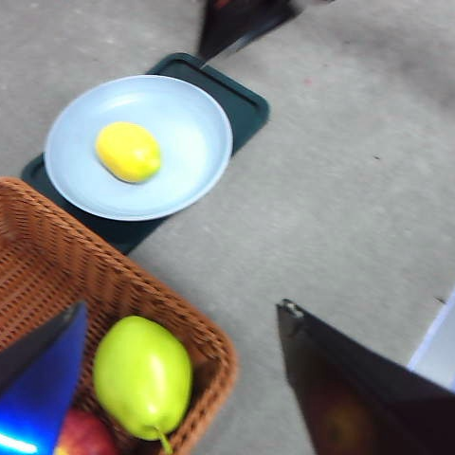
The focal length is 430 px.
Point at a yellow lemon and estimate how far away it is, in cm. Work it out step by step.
Location: (126, 153)
Endpoints: (107, 126), (151, 177)
Span in pixels = sqrt((151 - 107)^2 + (177 - 126)^2) = 67 px
Physical span ≈ 6.9 cm
Distance from the camera = focal length * physical span / span in pixels = 430 * 6.9 / 67 = 44.3 cm
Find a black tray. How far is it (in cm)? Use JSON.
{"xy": [246, 95], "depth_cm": 51.8}
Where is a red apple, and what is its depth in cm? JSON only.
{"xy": [85, 437], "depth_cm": 5.5}
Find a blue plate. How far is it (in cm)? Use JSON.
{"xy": [194, 142], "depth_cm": 48.8}
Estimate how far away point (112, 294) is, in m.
0.380
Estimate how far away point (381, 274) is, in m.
0.405
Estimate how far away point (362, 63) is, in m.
0.541
